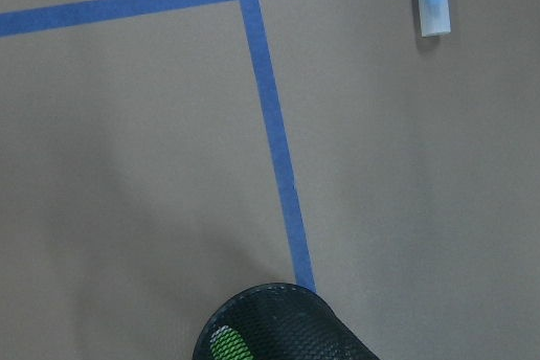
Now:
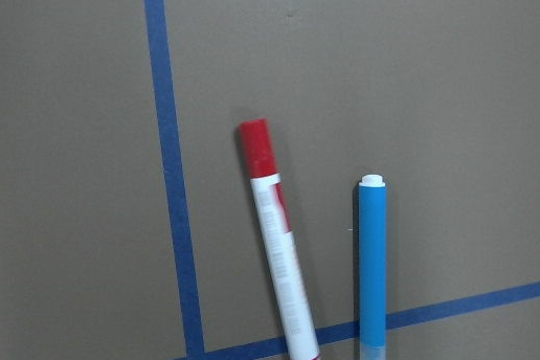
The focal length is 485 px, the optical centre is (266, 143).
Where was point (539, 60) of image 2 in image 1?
out of view
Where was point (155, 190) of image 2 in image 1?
out of view
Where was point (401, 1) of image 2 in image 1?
out of view
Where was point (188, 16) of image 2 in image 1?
out of view
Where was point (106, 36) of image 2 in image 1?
out of view
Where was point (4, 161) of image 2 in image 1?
out of view
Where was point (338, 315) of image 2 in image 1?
out of view
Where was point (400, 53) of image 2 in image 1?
out of view
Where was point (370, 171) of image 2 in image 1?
out of view
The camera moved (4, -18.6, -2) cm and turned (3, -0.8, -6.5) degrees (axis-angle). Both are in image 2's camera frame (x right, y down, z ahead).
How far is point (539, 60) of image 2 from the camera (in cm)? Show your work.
In image 1: out of view, so can't triangulate
Estimated depth ≈ 31.8 cm
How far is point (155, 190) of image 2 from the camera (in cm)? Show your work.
In image 1: out of view, so can't triangulate
Estimated depth ≈ 25.9 cm
